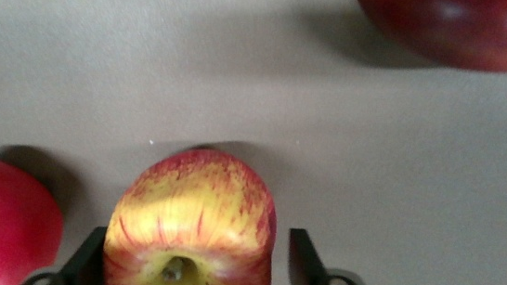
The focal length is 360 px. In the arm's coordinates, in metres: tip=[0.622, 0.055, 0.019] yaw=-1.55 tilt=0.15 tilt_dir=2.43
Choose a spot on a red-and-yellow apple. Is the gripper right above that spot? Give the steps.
Red-and-yellow apple: at (190, 255)
Where the gripper would land: (200, 253)
Offset right in the picture ≈ 0.002 m
Offset up in the picture ≈ 0.021 m
Picture right, in the arm's axes = (cos(yaw), sin(yaw)) = (cos(-1.55), sin(-1.55)) = (0.021, -1.000)
Picture up, in the arm's axes = (-sin(yaw), cos(yaw)) = (1.000, 0.021)
Move = offset right × picture right + offset up × picture up = 0.002 × (0.021, -1.000) + 0.021 × (1.000, 0.021) = (0.021, -0.002) m
Goal = tip + move = (0.622, 0.055) + (0.021, -0.002) = (0.643, 0.053) m
Distance to move = √(0.021² + (-0.002)²) = 0.021 m
Lined up (within 0.02 m)? 0.021 ≥ 0.02, so no
